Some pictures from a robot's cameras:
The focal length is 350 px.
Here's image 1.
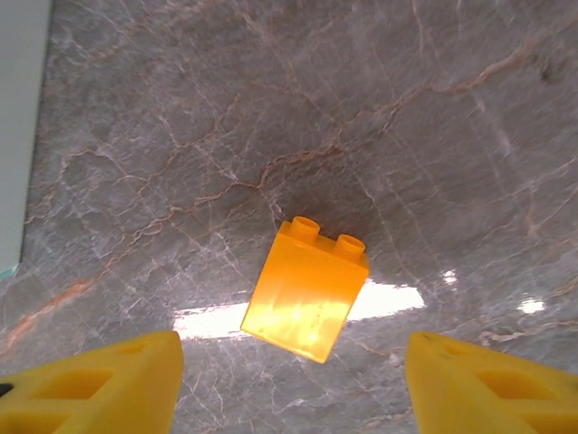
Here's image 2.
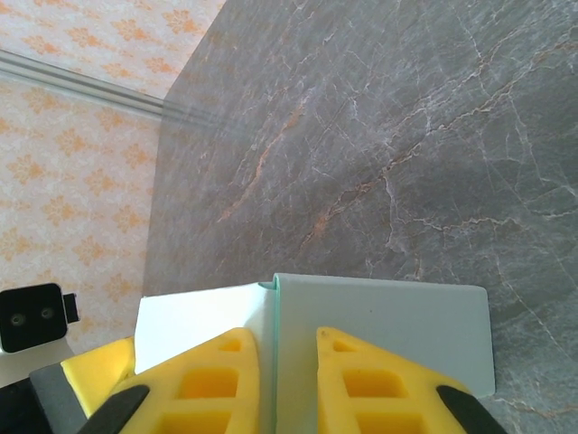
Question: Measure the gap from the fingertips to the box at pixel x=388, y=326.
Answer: roughly 1.3 inches

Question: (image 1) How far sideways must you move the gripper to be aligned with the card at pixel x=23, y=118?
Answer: 3.9 inches to the left, more or less.

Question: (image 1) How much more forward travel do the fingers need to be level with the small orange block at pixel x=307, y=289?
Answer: Something like 0.9 inches.

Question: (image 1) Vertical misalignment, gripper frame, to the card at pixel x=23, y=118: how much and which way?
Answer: Looks like 1.9 inches up.

